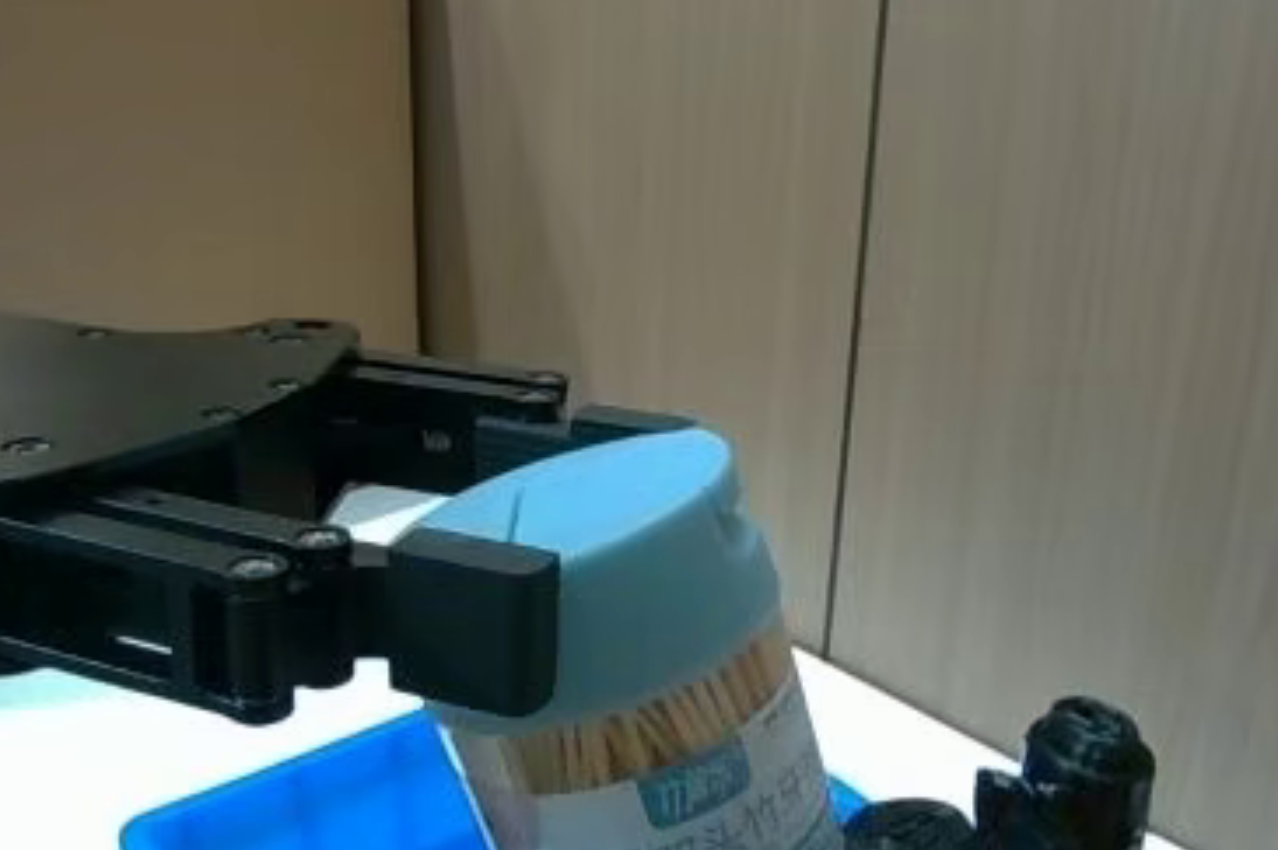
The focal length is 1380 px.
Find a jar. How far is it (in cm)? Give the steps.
Location: (674, 781)
Endpoints: (482, 818), (815, 734)
Size in pixels = sqrt((815 - 482)^2 + (818 - 734)^2) = 343 px
Actual size ≈ 4.5 cm
Distance = focal length * actual size / size in pixels = 1380 * 4.5 / 343 = 18.1 cm
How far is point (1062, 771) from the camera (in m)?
0.43
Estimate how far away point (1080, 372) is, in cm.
62.7
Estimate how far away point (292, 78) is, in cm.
89.4
